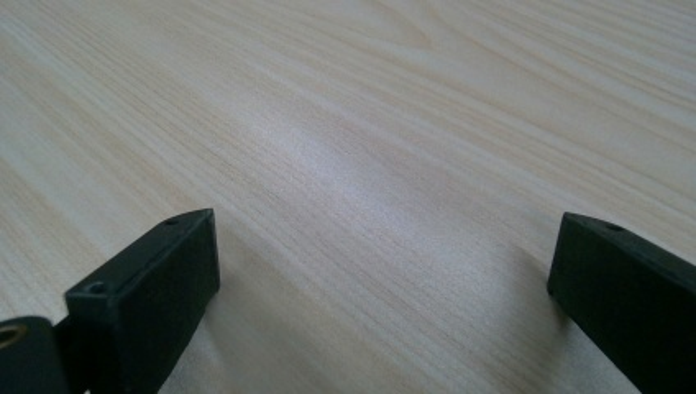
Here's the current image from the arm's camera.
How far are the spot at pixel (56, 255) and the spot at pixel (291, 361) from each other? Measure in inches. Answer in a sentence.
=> My estimate is 3.0 inches.
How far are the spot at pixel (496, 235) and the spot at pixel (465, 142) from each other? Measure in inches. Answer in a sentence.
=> My estimate is 1.3 inches.
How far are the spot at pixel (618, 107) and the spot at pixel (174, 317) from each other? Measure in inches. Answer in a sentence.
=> My estimate is 6.1 inches.
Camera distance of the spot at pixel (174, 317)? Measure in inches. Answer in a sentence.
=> It's about 2.6 inches away.
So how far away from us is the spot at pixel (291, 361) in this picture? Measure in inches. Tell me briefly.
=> Roughly 3.5 inches from the viewpoint.
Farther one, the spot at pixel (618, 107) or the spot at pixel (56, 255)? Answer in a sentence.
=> The spot at pixel (618, 107), it's more distant.
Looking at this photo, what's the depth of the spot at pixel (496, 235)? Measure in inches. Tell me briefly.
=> 4.1 inches, roughly.
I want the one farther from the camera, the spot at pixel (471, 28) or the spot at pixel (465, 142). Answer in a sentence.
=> The spot at pixel (471, 28) is further away.
